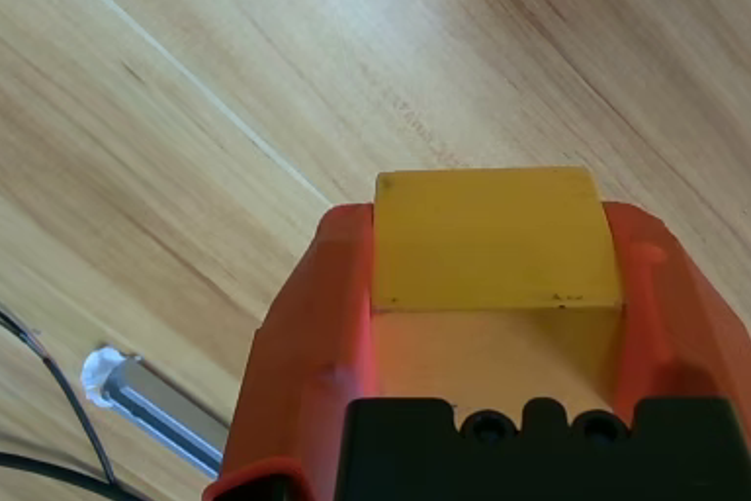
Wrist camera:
### Find the true width of the yellow cube. Roughly is fine.
Around 40 millimetres.

### Say the depth of the yellow cube. Roughly is fine.
Around 131 millimetres.

